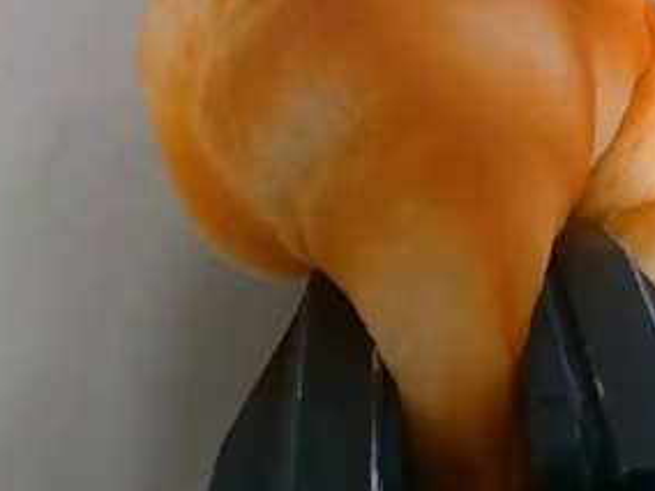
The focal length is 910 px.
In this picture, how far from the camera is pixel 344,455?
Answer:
Estimated at 6.2cm.
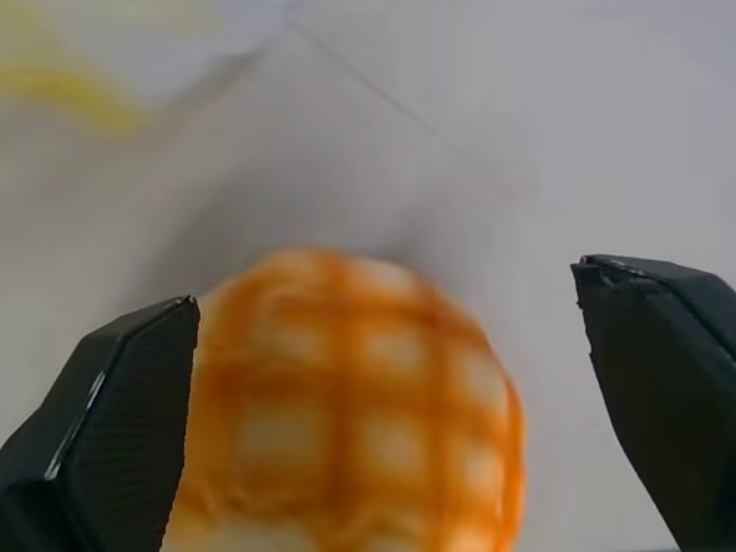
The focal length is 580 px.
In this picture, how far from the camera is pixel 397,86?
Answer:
Estimated at 19.2cm.
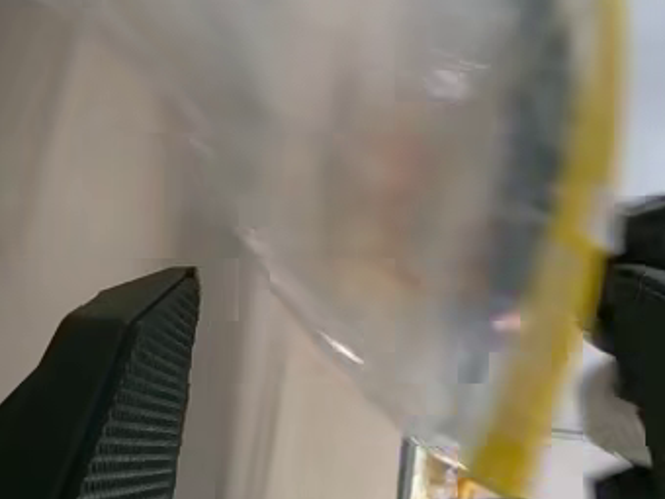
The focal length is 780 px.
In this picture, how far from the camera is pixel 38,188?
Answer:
Estimated at 11.5cm.
